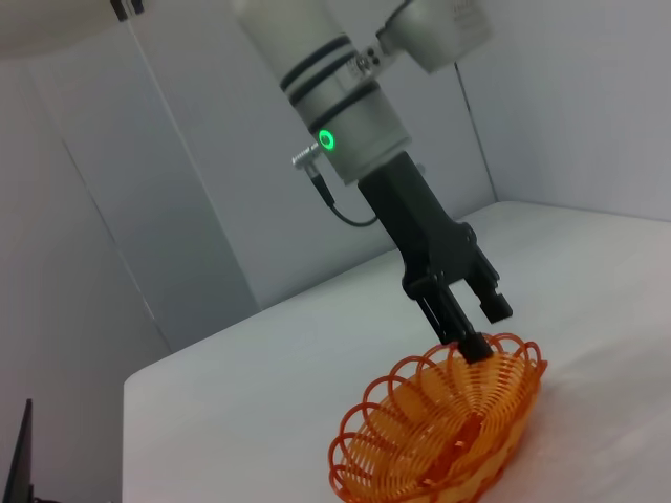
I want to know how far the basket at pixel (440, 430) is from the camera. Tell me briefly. About 462 millimeters from the camera.
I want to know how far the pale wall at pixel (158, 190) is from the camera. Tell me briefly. About 1145 millimeters from the camera.
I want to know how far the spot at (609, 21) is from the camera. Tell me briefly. About 612 millimeters from the camera.
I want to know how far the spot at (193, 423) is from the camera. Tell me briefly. About 631 millimeters from the camera.
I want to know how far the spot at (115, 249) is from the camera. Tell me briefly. About 1160 millimeters from the camera.
